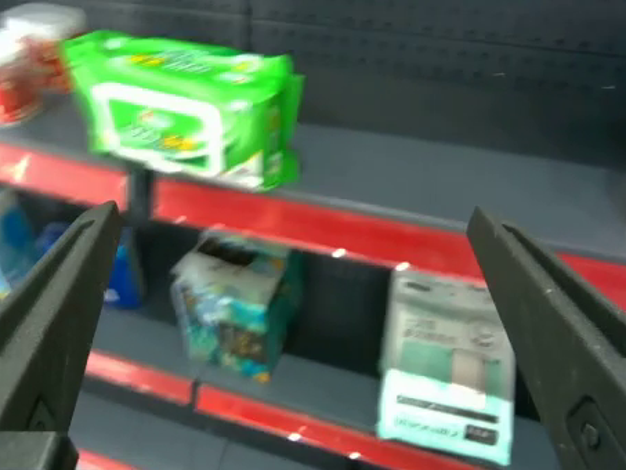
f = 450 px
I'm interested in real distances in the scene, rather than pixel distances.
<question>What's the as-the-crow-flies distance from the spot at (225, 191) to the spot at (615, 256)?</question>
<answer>Around 32.2 cm.</answer>
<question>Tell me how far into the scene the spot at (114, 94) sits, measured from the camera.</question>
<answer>Approximately 36.4 cm.</answer>
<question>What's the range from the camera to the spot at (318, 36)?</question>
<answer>The camera is 60.6 cm from the spot at (318, 36).</answer>
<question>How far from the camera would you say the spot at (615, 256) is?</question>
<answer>Somewhere near 38.4 cm.</answer>
